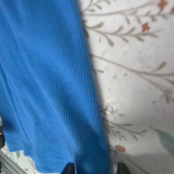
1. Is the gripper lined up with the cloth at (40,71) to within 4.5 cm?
no
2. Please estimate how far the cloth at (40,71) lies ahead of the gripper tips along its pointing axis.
about 0.035 m
